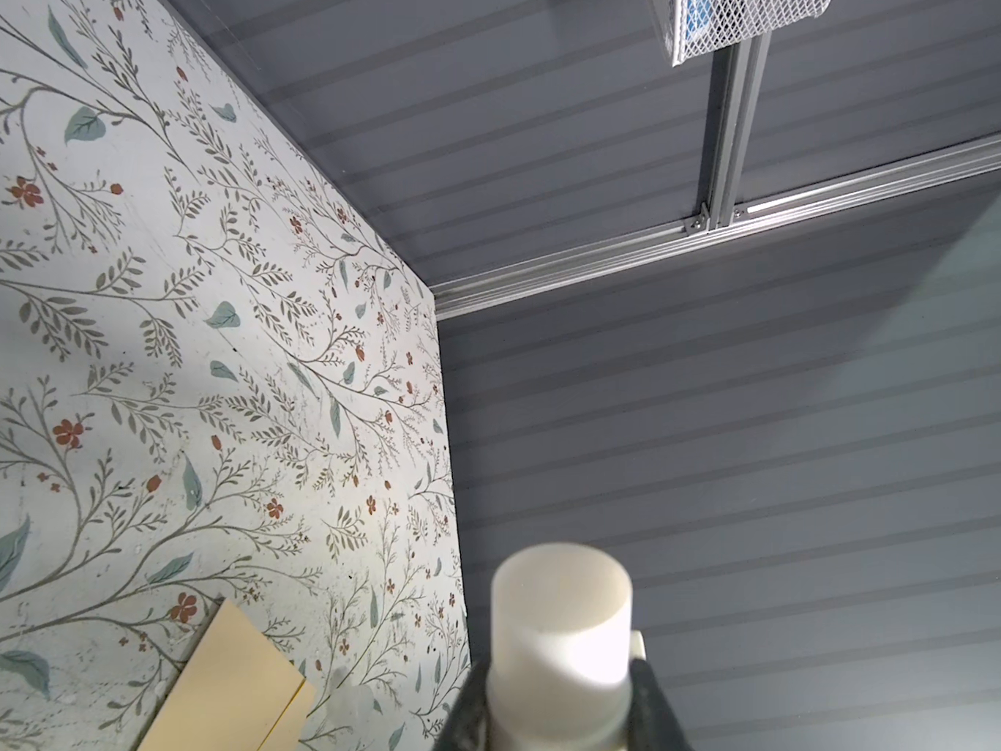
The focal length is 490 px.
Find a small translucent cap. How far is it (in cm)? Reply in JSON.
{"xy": [559, 671], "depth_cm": 7.2}
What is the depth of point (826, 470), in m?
0.642
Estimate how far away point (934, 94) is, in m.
0.593
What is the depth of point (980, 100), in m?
0.612
